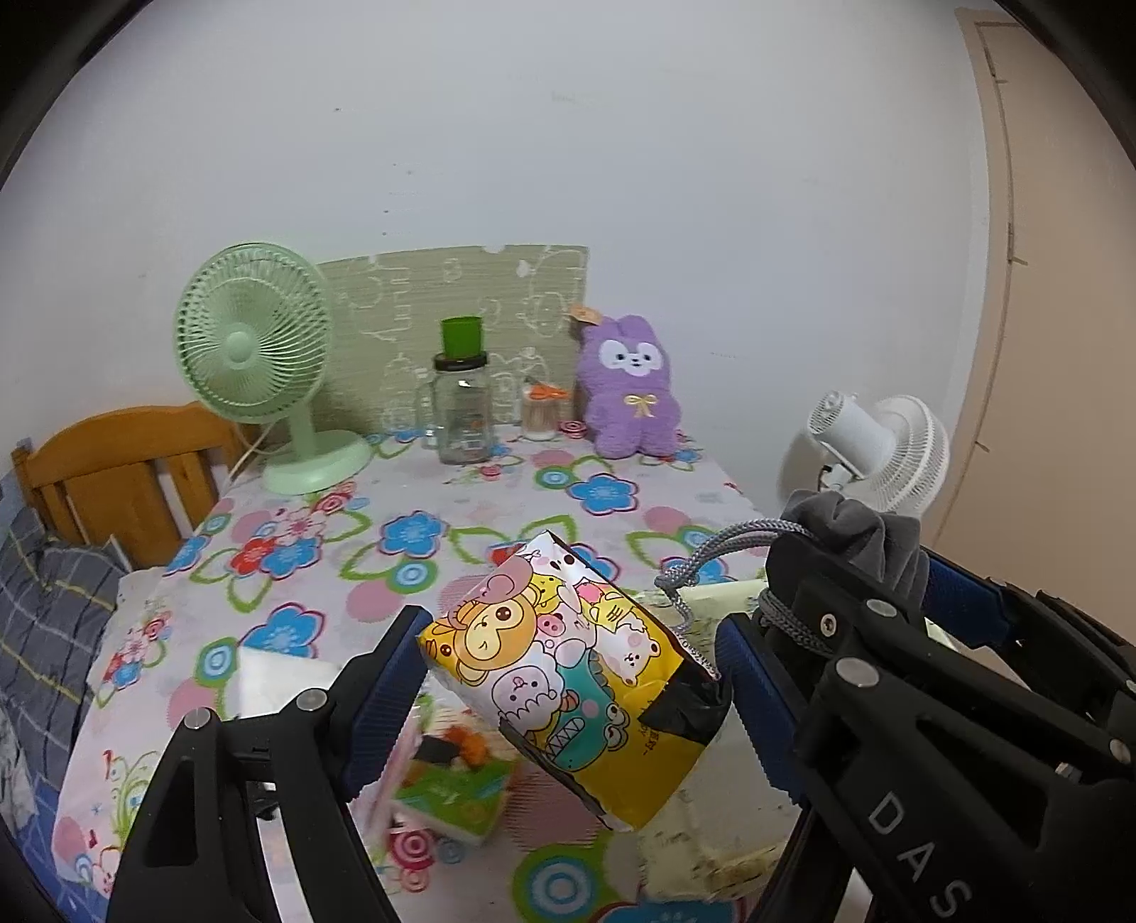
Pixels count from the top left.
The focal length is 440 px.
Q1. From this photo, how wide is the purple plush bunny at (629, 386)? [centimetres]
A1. Probably around 13.6 cm.

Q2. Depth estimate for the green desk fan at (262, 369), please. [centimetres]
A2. That's 36.9 cm.

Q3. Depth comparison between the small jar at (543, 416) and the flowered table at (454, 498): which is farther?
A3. That would be the small jar.

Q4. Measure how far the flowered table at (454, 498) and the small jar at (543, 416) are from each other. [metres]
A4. Just about 0.198 m.

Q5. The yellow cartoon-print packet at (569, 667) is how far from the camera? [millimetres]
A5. It's about 96 mm away.

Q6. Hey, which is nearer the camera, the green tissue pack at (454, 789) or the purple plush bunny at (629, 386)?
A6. The green tissue pack is closest.

